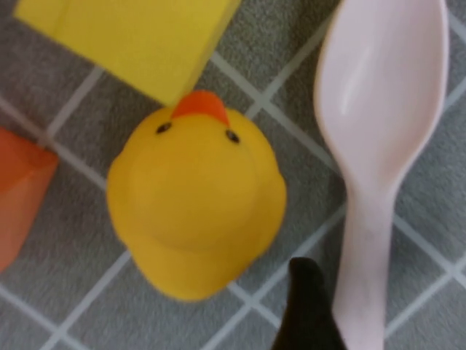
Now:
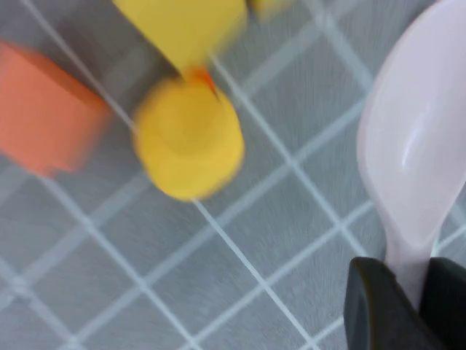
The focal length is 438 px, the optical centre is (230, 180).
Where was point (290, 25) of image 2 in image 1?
out of view
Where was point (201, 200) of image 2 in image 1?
hidden
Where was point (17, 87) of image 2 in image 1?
out of view
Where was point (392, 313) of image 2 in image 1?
on the gripper
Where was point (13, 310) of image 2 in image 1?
out of view
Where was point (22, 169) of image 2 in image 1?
out of view
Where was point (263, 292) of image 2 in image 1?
out of view
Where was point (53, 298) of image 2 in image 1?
out of view
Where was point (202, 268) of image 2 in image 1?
out of view
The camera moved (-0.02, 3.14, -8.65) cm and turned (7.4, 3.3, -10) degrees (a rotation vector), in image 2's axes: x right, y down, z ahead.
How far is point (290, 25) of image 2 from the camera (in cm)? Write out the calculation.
Same point in image 1: out of view, so can't triangulate
Depth ≈ 20.4 cm
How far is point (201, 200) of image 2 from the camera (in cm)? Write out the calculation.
Same point in image 1: hidden, so can't triangulate
Depth ≈ 22.2 cm
